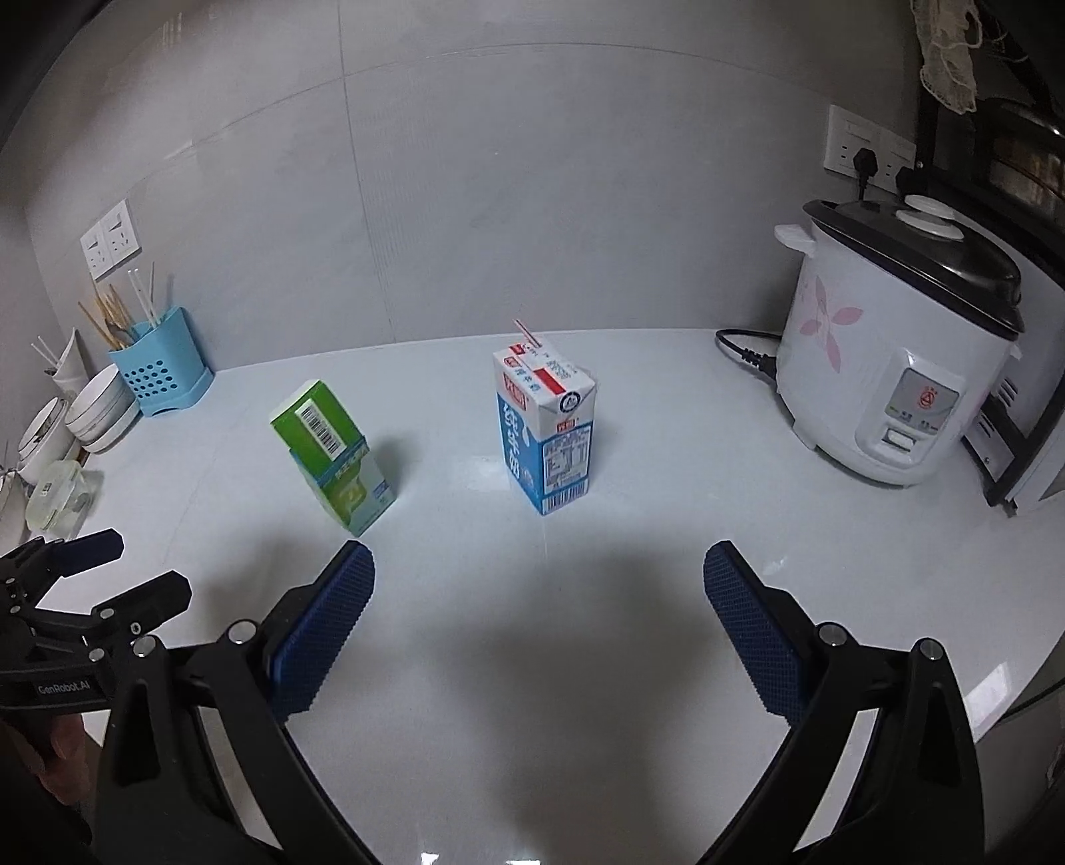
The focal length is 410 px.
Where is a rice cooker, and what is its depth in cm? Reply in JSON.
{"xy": [878, 283], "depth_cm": 20.2}
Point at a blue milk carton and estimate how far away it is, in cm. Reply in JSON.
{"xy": [545, 398], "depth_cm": 23.2}
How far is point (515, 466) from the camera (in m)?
0.316
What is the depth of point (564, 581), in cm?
26.3
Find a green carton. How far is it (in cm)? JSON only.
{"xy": [327, 446], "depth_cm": 24.2}
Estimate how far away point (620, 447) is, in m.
0.349
